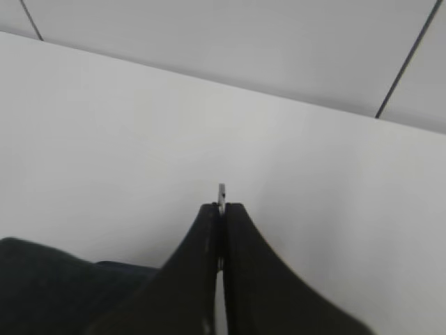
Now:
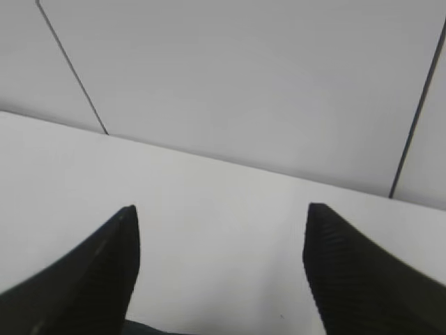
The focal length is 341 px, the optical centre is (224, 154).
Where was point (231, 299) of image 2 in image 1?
[178, 217]
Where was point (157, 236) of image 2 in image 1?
[82, 146]
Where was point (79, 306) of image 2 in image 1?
on the gripper
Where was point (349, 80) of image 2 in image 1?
out of view
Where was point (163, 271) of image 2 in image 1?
[91, 188]
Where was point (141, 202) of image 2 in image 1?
[60, 104]
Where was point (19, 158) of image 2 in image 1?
out of view
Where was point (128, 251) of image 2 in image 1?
on the gripper
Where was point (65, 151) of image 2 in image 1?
out of view
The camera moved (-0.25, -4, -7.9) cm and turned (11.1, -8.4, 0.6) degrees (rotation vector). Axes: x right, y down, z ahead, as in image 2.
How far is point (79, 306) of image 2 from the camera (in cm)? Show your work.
Same point in image 1: it moves with the camera, so can't triangulate
Estimated depth ≈ 7.2 cm
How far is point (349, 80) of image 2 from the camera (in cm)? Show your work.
Same point in image 1: out of view, so can't triangulate
Estimated depth ≈ 31.5 cm
